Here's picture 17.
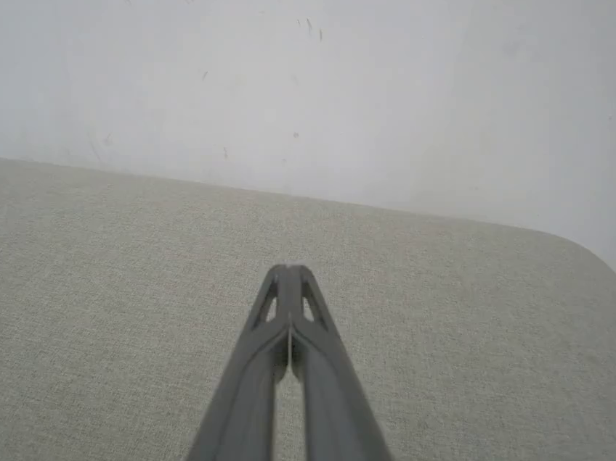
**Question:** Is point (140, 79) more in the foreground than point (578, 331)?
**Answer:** nope

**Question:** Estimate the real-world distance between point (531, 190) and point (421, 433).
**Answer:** about 52.4 centimeters

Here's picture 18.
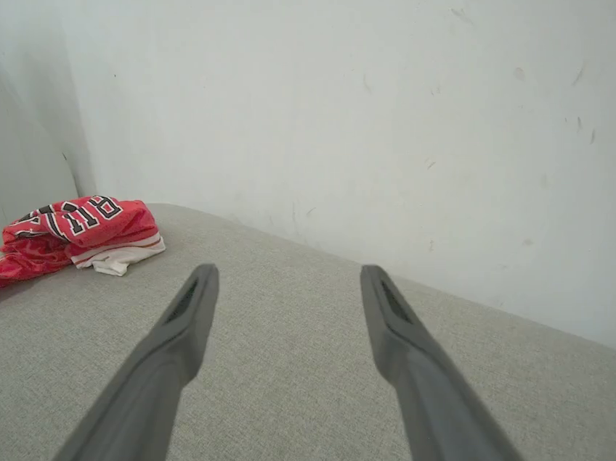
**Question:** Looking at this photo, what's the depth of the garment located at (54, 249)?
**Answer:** about 40.2 centimeters

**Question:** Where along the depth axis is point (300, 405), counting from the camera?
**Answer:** about 26.6 centimeters

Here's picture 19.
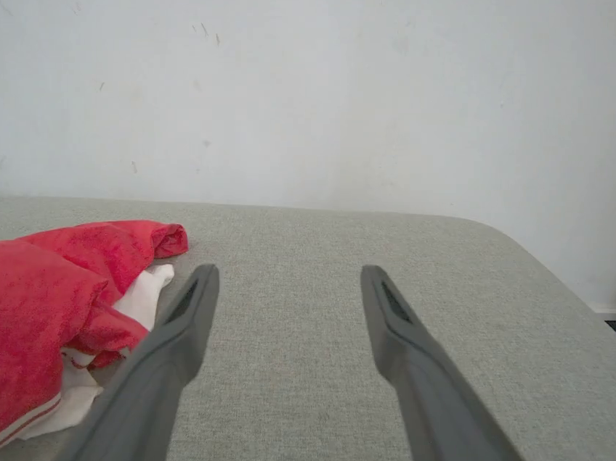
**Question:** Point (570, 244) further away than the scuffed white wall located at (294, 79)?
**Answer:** yep

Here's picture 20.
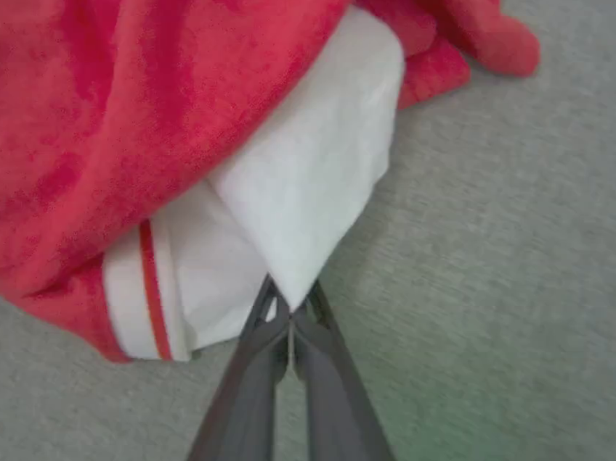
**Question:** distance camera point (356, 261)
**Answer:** about 11.9 centimeters

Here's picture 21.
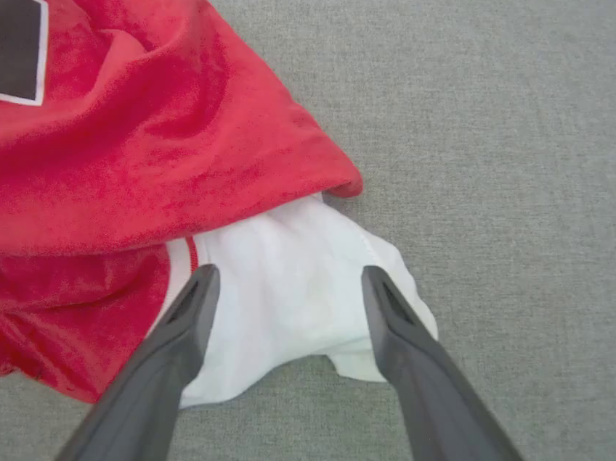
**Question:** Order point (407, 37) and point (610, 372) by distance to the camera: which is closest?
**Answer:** point (610, 372)

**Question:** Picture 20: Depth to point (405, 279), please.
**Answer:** about 11.8 centimeters

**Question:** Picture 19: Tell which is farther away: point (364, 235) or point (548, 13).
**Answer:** point (548, 13)

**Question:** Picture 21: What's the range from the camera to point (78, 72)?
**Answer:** about 13.7 centimeters

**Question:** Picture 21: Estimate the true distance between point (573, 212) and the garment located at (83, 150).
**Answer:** about 21.4 centimeters

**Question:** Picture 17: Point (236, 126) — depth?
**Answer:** about 61.3 centimeters

